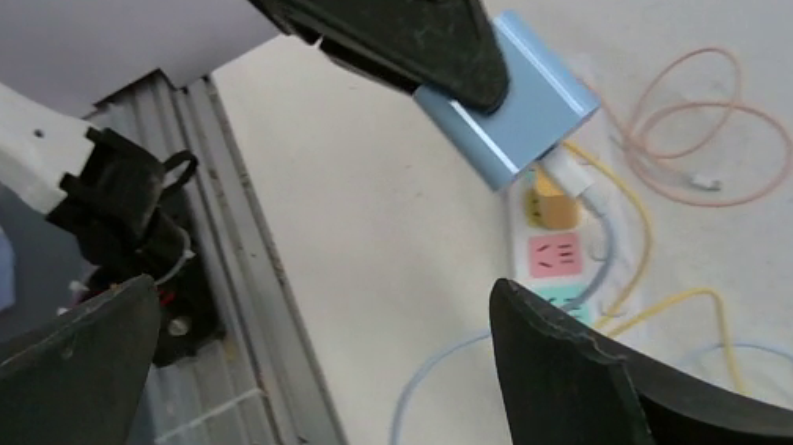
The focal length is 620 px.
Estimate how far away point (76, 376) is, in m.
0.11
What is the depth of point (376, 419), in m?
0.43
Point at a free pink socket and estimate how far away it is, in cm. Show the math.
Pixel: (554, 255)
Opposite edges: (528, 257), (580, 253)
Span in the image = sqrt((580 - 528)^2 + (257 - 253)^2) = 52 px
Actual span: about 3.4 cm
Depth = focal length * actual span / span in the image = 620 * 3.4 / 52 = 40.5 cm
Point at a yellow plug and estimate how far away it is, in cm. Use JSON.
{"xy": [564, 214], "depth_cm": 41.7}
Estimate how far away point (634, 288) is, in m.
0.41
